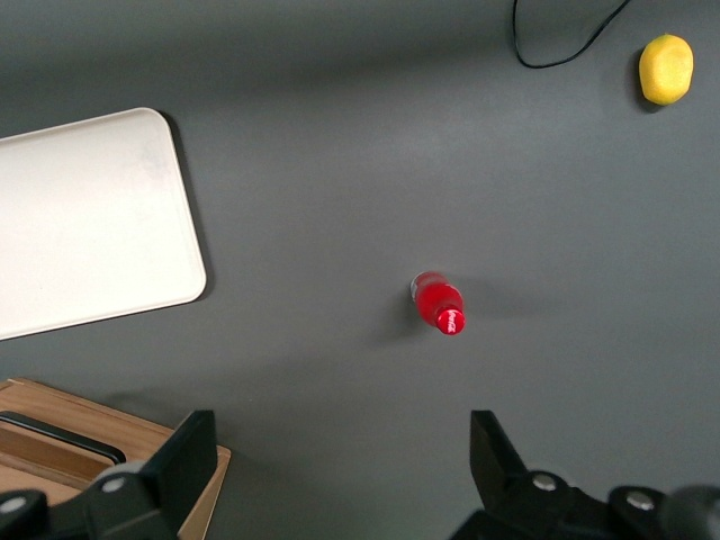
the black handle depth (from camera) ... 21 inches.
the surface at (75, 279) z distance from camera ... 24 inches.
